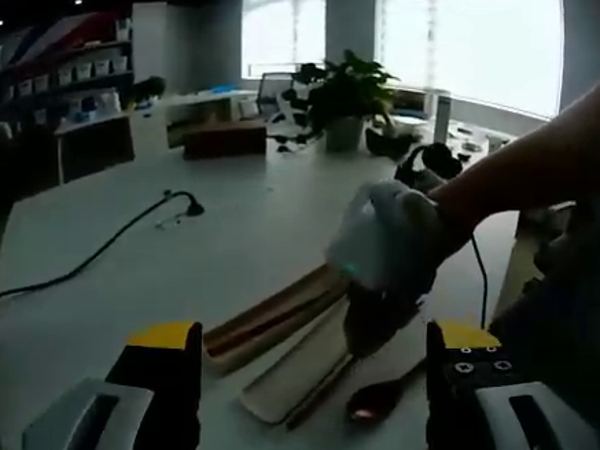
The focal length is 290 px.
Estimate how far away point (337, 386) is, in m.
0.262
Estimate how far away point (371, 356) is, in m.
0.300
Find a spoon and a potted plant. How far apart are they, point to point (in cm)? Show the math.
Spoon: at (372, 402), depth ≈ 23.2 cm
Potted plant: at (349, 92), depth ≈ 100.2 cm
Difference across the image ≈ 57.2 cm
Depth difference = 100.2 − 23.2 = 77.0 cm
Total distance = √(difference across the image² + depth difference²) = √(57.2² + 77.0²) = 95.9 cm
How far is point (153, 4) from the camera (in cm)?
408.8
